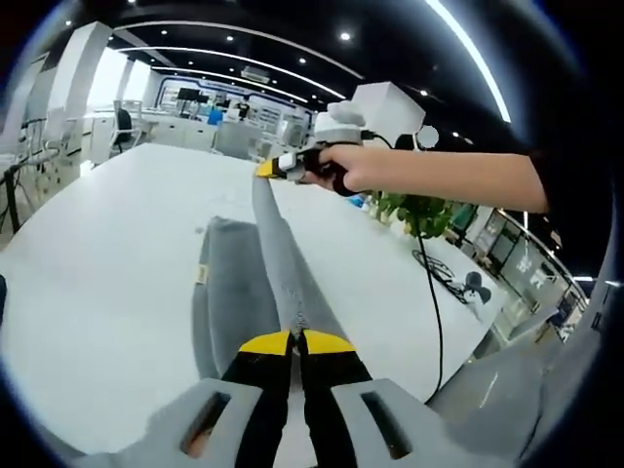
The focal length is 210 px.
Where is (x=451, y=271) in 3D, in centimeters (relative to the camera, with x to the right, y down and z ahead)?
(70.4, 16.2, 79.5)

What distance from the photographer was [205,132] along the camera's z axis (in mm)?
2091

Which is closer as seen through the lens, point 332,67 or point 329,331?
point 329,331

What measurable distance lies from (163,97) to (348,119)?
7257 millimetres

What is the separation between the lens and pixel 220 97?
14.596 feet

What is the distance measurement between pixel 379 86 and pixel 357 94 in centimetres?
70.3

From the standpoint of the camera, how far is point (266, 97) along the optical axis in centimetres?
512.3

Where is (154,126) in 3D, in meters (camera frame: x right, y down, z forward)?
(-1.965, -1.458, 1.871)

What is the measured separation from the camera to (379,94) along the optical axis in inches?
113.75

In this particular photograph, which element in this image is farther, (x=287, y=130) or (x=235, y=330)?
(x=287, y=130)

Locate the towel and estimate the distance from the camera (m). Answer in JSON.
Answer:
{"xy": [234, 293], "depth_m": 0.268}

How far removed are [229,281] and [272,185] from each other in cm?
57.4

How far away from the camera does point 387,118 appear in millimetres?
2955

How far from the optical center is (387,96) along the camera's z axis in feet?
9.060

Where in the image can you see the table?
[87, 273]

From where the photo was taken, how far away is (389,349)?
278mm

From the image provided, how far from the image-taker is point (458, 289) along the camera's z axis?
0.596 m

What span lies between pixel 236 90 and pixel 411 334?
680.3cm

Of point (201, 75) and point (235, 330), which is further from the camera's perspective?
point (201, 75)
